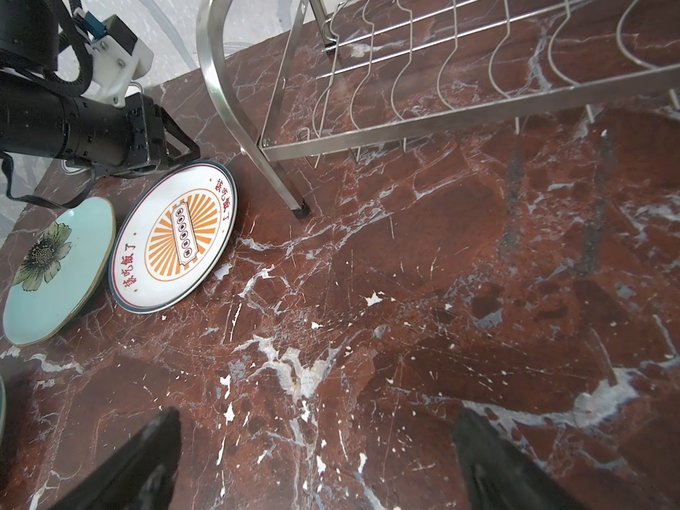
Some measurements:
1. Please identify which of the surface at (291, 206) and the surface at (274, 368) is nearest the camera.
surface at (274, 368)
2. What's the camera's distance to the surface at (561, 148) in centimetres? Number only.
22.8
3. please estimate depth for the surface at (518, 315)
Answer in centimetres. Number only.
19.2
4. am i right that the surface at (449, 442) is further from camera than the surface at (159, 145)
no
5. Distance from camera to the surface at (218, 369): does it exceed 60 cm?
no
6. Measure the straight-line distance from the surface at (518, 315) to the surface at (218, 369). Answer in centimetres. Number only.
23.0
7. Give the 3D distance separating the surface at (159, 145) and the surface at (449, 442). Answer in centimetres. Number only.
35.3
